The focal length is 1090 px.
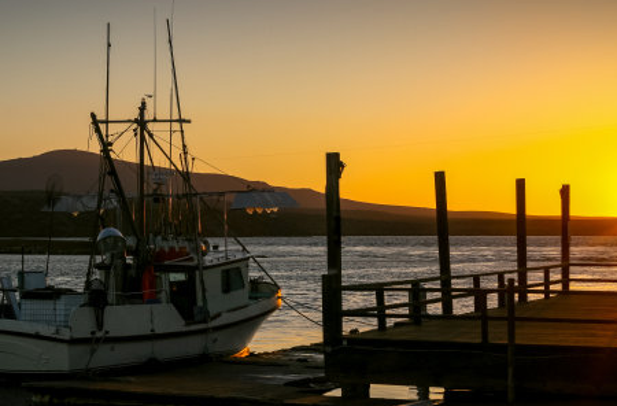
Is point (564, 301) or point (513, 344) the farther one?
point (564, 301)

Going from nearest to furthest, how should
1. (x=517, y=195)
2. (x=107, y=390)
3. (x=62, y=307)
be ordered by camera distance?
(x=107, y=390) < (x=62, y=307) < (x=517, y=195)

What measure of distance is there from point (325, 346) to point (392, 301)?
5639 centimetres

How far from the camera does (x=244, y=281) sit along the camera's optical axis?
31754mm

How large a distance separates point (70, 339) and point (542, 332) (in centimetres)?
1099

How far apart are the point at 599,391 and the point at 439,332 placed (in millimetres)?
3769

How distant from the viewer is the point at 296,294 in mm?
73705

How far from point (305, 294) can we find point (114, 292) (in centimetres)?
4715

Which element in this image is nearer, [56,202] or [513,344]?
[513,344]

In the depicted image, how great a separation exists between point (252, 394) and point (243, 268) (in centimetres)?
1049

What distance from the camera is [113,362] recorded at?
26121 mm

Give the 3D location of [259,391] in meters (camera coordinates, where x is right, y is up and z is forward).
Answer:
(-0.98, -3.78, 21.89)

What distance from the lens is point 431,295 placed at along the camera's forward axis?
6701 centimetres

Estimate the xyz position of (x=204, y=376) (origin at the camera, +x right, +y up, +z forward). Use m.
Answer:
(-2.32, -3.89, 24.50)

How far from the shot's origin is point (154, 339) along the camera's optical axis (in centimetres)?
2706

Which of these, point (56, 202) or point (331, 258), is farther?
point (56, 202)

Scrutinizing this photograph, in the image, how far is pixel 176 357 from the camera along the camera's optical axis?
1094 inches

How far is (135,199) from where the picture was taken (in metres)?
34.3

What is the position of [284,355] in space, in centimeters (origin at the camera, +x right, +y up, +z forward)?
(-62, -397, 2838)

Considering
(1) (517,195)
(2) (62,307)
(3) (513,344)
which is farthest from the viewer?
(1) (517,195)

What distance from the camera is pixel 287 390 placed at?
2202 centimetres

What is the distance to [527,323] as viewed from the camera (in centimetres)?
2259

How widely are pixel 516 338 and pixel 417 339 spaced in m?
1.90
